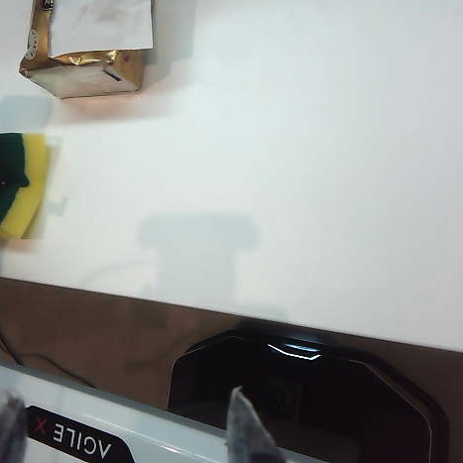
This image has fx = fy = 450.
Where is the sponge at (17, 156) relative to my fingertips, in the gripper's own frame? left: 14.7 cm, down: 9.1 cm and forward: 34.0 cm
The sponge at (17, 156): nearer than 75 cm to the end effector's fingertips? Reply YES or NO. YES
